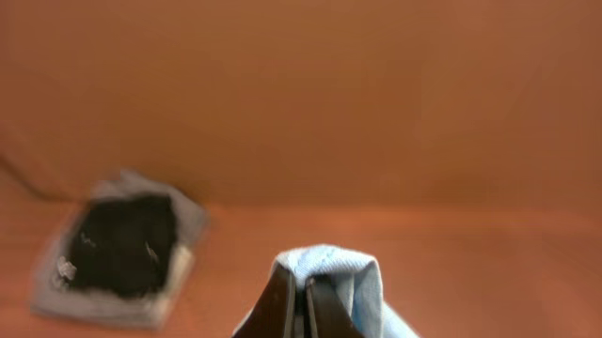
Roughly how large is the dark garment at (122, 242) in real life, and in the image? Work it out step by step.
Real size: about 19.2 cm
Edge pixels: (122, 199), (122, 297)
Size in pixels = 297 - 199 = 98 px
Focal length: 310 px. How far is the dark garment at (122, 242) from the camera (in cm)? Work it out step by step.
Distance = focal length * real size / size in pixels = 310 * 19.2 / 98 = 60.7 cm
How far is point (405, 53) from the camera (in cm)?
52.7
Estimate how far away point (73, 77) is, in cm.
54.3
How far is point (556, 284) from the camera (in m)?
0.66
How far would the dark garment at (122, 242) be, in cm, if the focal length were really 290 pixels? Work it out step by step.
Distance = focal length * real size / size in pixels = 290 * 19.2 / 98 = 56.8 cm
